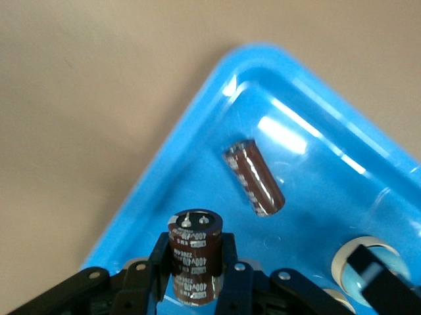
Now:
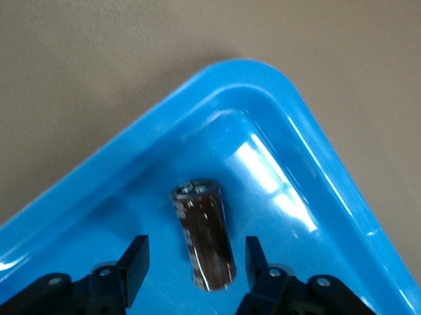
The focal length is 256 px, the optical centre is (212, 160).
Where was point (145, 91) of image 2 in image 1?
[183, 91]
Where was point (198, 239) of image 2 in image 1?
[251, 180]
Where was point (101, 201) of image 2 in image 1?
[176, 177]
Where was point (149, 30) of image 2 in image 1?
[173, 47]
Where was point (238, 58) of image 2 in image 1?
[241, 44]
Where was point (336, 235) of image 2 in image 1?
[356, 155]
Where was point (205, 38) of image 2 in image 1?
[214, 39]
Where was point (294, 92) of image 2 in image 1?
[288, 57]
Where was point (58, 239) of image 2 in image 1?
[154, 212]
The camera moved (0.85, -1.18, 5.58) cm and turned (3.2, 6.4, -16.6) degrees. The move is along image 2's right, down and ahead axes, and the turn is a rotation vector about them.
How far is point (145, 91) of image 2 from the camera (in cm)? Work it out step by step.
Same point in image 1: (183, 91)
Lens distortion: small
Corrected for the turn = (183, 91) rotated by (-3.2, -6.4, 16.6) degrees = (174, 96)
Parallax in x = 174 - 145 = 29 px
Pixels from centre = 174 - 212 = -38 px
Depth = (focal length * move right - pixels from centre * move ahead) / parallax = (256 * 0.85 - (-38) * 5.58) / 29 = (217.6 - (-212.04)) / 29 = 429.64 / 29 = 14.8 cm
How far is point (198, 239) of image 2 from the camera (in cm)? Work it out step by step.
Same point in image 1: (251, 180)
Lens distortion: small
Corrected for the turn = (251, 180) rotated by (-3.2, -6.4, 16.6) degrees = (213, 200)
Parallax in y = 200 - 239 = -39 px
Pixels from centre = 200 - 160 = 40 px
Depth = (focal length * move down - pixels from centre * move ahead) / parallax = (256 * (-1.18) - 40 * 5.58) / (-39) = (-302.08 - 223.2) / (-39) = -525.28 / (-39) = 13.5 cm
